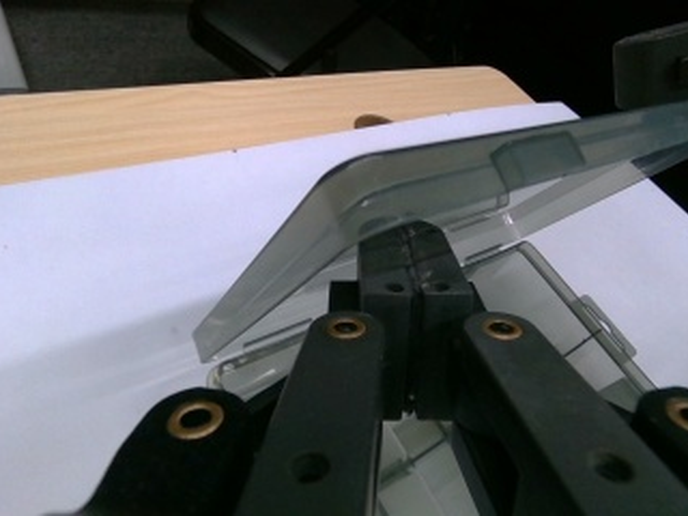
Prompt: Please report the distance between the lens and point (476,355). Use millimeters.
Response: 69 mm

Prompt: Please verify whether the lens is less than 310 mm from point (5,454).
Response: yes

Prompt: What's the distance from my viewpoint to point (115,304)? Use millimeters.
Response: 222 mm

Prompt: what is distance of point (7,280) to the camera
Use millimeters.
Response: 214 mm

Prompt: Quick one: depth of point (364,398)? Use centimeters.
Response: 6.0 cm

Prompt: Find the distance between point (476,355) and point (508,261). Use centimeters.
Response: 21.3 cm

